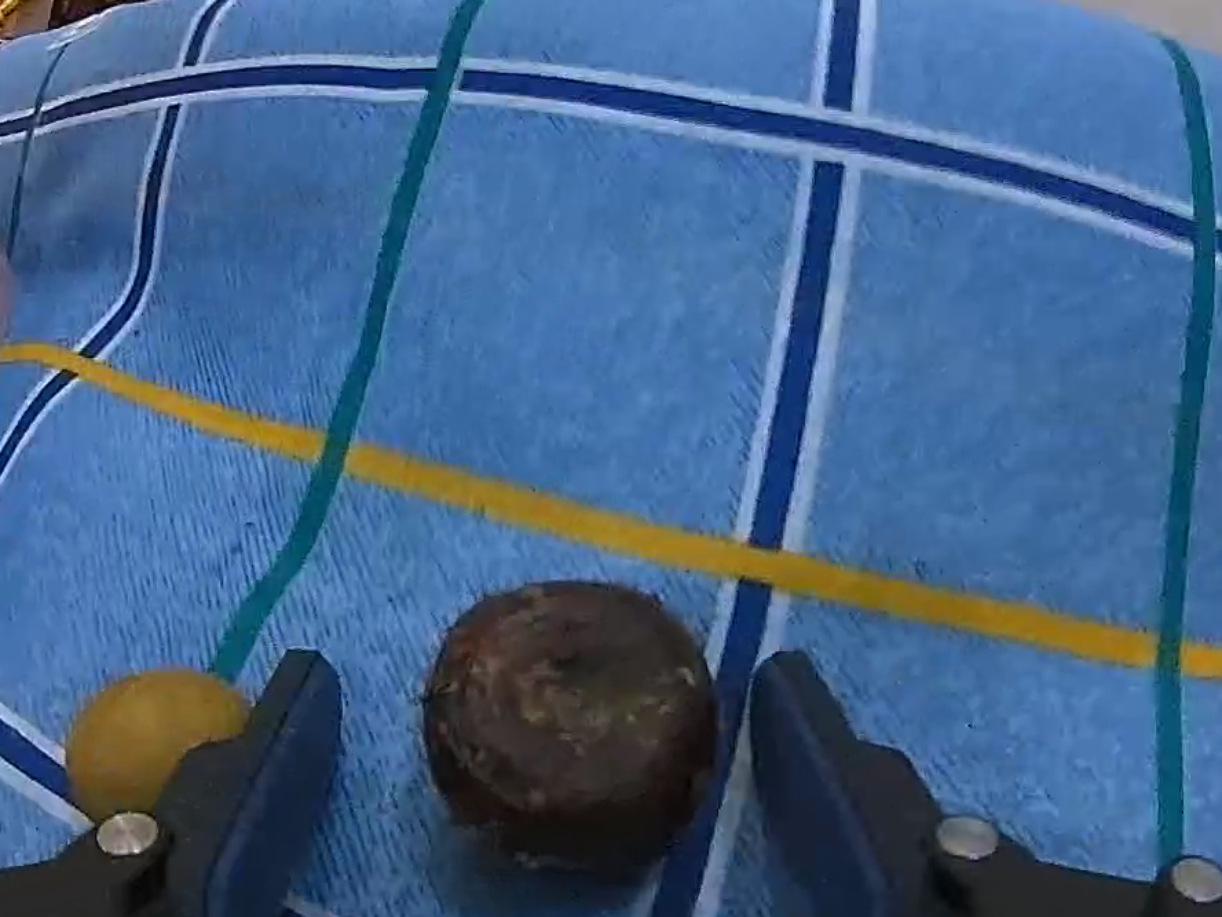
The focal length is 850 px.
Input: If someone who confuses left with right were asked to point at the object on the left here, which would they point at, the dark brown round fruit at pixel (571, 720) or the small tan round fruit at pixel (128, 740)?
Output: the dark brown round fruit
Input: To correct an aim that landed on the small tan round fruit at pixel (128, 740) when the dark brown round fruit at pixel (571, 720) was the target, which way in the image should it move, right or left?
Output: right
